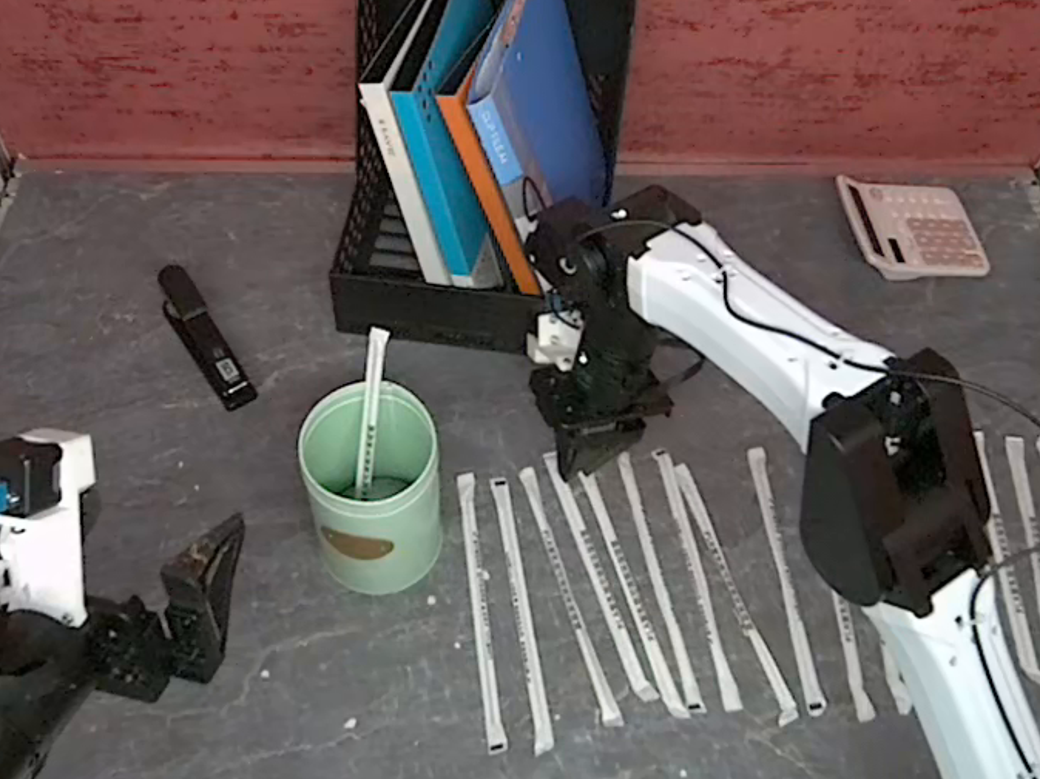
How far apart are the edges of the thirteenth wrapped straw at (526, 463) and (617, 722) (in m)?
0.228
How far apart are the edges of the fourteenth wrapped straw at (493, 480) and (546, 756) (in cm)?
22.9
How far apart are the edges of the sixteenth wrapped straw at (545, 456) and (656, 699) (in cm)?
22.2
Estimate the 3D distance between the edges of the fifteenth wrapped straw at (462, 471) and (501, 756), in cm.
23.7
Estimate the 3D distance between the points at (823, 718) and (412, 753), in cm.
31.8
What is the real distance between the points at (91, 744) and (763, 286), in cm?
60.9
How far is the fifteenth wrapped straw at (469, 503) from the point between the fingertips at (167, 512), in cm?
37.6
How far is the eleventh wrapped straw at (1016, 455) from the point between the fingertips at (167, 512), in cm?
75.8
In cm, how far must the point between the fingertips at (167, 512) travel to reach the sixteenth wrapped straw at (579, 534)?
42.0
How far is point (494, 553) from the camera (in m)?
0.946
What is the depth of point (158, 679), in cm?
56.4
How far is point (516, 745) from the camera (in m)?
0.845
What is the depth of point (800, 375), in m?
0.633
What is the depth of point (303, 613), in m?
0.917
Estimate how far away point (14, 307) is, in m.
1.122
